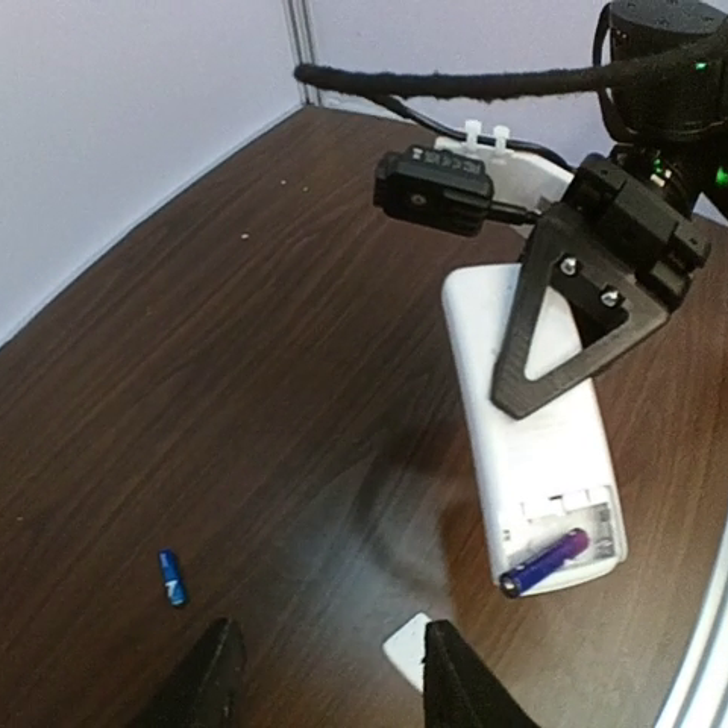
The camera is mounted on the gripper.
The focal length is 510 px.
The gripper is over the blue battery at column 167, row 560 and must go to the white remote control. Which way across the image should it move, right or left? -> Right.
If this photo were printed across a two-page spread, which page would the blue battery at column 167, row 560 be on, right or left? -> Left.
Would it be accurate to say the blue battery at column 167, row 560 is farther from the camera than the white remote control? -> Yes.
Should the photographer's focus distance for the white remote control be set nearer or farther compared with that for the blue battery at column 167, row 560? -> Nearer.
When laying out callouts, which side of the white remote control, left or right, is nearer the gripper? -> Left.
